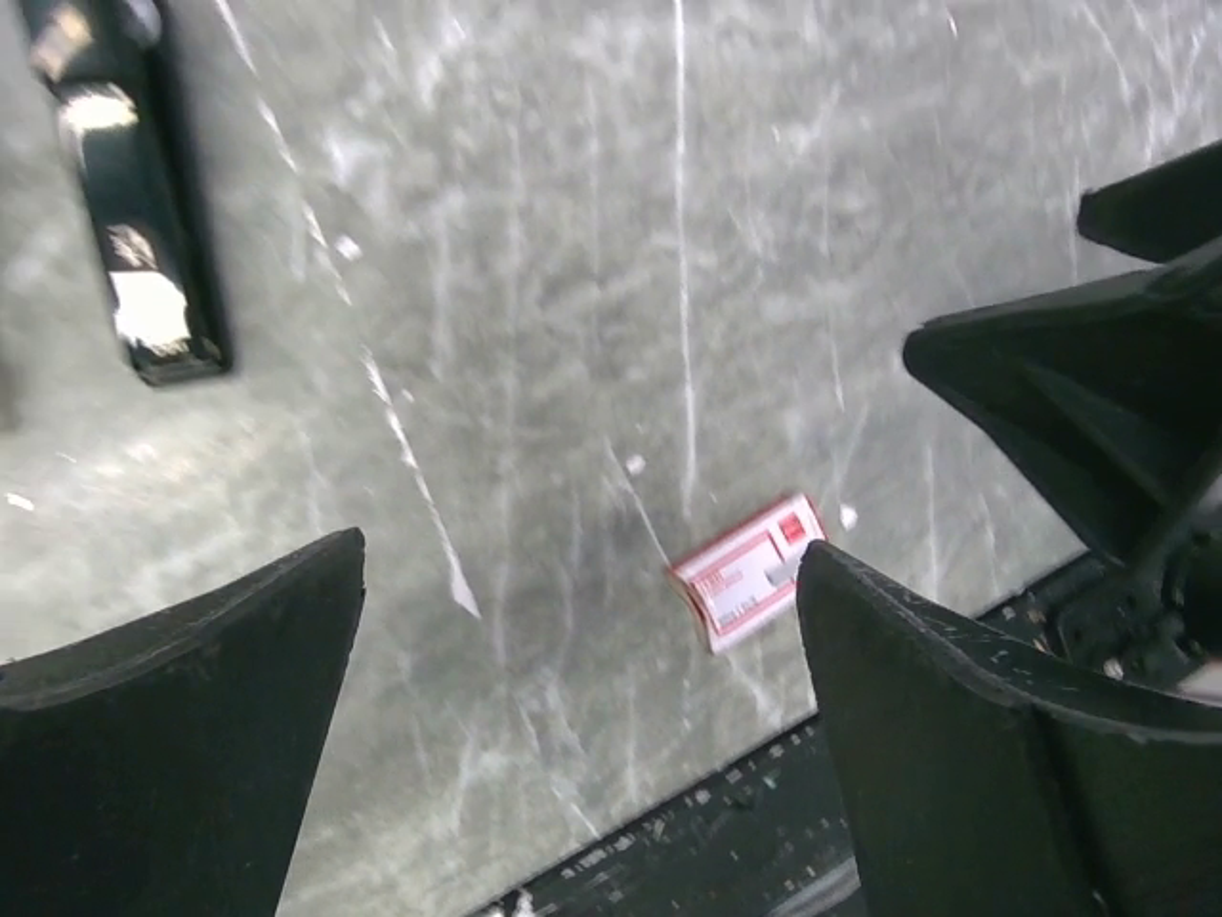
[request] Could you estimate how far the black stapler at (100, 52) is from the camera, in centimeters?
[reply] I'd estimate 21.3 cm.
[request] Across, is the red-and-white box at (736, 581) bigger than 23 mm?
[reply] Yes.
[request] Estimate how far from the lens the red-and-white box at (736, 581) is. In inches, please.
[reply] The depth is 12.4 in.
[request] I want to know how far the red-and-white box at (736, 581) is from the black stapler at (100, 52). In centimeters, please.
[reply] ~28.0 cm
